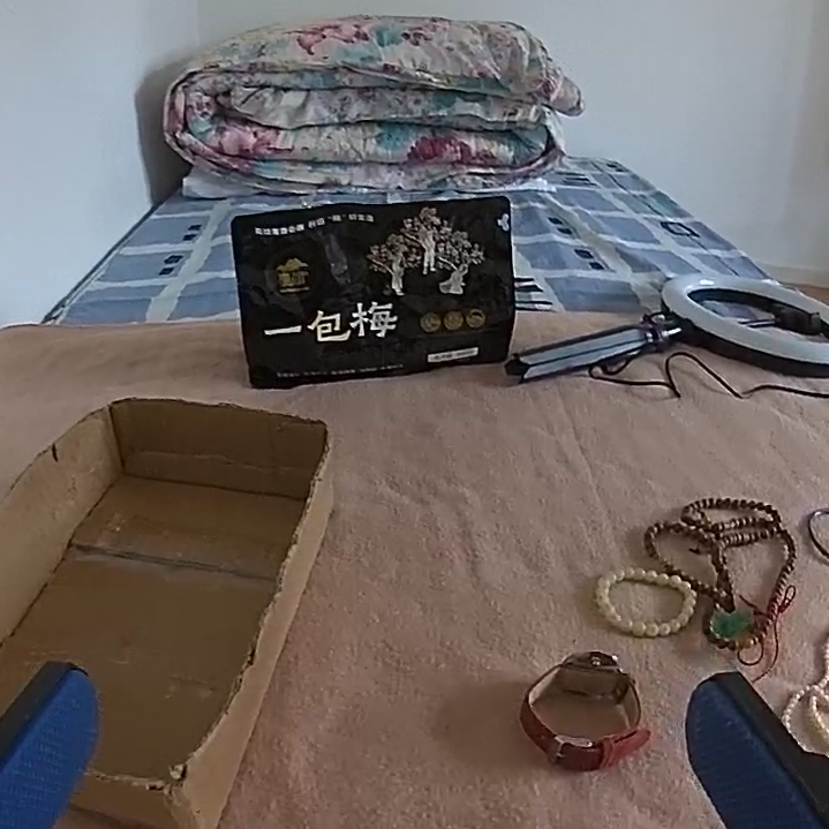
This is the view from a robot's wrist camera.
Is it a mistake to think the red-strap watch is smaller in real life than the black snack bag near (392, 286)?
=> No
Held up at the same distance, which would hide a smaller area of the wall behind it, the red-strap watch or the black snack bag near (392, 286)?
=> The red-strap watch
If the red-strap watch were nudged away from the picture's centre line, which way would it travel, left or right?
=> Right
